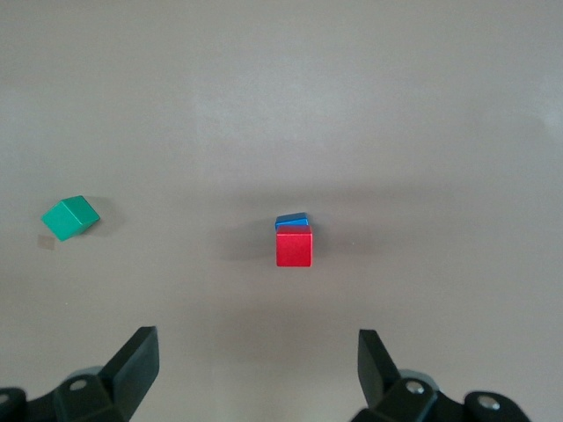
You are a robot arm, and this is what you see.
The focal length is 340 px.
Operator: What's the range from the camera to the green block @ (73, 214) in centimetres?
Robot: 52.0cm.
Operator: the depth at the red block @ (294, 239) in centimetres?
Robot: 46.5cm.
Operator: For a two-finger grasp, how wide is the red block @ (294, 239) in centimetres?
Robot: 4.9cm.
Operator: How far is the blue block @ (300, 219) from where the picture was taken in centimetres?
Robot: 52.0cm.
